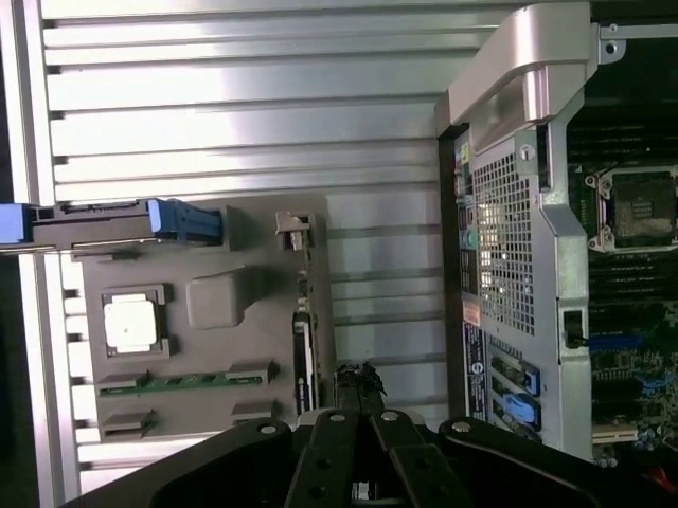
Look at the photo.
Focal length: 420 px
distant one of the gpu at (303, 360), pixel (314, 148): pixel (314, 148)
greater camera distance (pixel (281, 303), pixel (609, 58)): pixel (281, 303)
proximity winner pixel (520, 146) vs pixel (46, 366): pixel (520, 146)
the gpu at (303, 360) ↔ pixel (639, 146) distance: 34.3 cm
pixel (639, 146) z-depth: 36.2 cm
